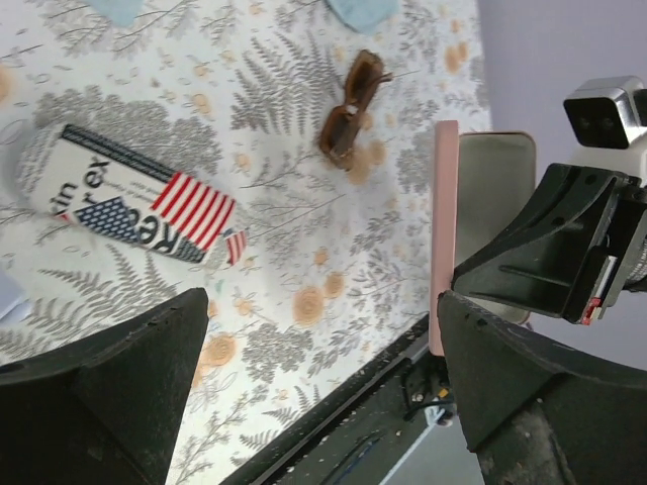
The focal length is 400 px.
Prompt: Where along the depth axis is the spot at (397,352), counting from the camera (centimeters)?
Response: 53.1 cm.

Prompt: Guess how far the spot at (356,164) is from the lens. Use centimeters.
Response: 45.8 cm.

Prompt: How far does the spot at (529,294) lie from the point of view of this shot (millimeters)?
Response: 269 mm.

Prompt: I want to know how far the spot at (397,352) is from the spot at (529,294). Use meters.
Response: 0.287 m.

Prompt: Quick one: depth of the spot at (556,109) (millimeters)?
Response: 643 mm.

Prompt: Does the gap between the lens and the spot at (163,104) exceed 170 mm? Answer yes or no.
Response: Yes.

